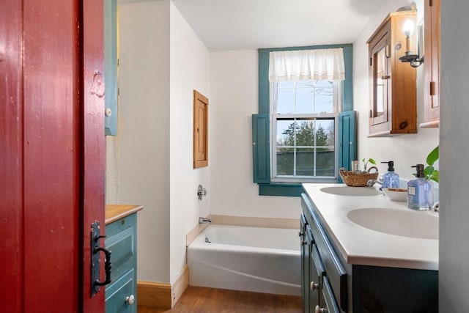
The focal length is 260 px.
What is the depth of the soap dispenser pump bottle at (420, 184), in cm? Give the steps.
Opposite edges: (419, 163), (420, 210)
Actual size ~ 20.4 cm
Apparent size = sqrt((420 - 419)**2 + (210 - 163)**2) = 47 px
Depth = focal length * actual size / apparent size = 260 * 20.4 / 47 = 112.9 cm
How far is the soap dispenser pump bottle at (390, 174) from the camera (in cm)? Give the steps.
Opposite edges: (390, 160), (390, 188)
Actual size ~ 16.9 cm
Apparent size = 188 - 160 = 28 px
Depth = focal length * actual size / apparent size = 260 * 16.9 / 28 = 156.9 cm
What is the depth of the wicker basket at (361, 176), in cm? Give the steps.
Opposite edges: (339, 175), (378, 174)
Actual size ~ 28.1 cm
Apparent size = sqrt((378 - 339)**2 + (175 - 174)**2) = 39 px
Depth = focal length * actual size / apparent size = 260 * 28.1 / 39 = 187.3 cm
